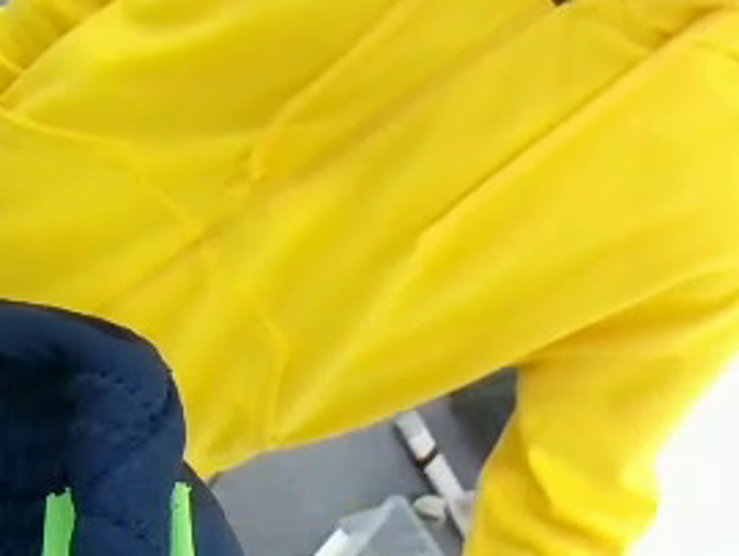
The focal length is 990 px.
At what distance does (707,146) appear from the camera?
0.551 meters

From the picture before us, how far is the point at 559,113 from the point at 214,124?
0.225m

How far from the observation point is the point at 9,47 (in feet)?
2.539

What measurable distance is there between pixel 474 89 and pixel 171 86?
202 mm

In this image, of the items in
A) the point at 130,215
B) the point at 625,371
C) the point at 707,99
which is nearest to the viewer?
the point at 707,99

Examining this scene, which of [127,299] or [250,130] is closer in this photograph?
[250,130]

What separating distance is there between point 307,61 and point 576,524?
0.345 m

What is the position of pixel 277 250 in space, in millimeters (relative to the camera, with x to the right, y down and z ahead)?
(-60, -18, 655)

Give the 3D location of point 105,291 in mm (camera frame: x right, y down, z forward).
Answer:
(-197, 10, 729)

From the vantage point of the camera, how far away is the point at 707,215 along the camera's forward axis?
1.861ft

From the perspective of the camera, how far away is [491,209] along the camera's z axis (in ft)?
1.942

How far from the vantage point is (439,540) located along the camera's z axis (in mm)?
2193

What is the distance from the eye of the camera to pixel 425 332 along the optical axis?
25.49 inches

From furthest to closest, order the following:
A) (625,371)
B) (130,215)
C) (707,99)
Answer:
1. (130,215)
2. (625,371)
3. (707,99)

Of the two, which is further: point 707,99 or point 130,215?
point 130,215

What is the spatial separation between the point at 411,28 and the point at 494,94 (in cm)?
6.0

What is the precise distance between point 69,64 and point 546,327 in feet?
1.252

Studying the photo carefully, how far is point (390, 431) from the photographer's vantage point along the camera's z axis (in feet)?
7.450

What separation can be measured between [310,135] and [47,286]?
273mm

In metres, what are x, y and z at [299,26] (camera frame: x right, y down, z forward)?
(-0.039, -0.150, 0.583)

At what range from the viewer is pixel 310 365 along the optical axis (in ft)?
2.280

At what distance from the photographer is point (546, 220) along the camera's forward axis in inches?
23.06
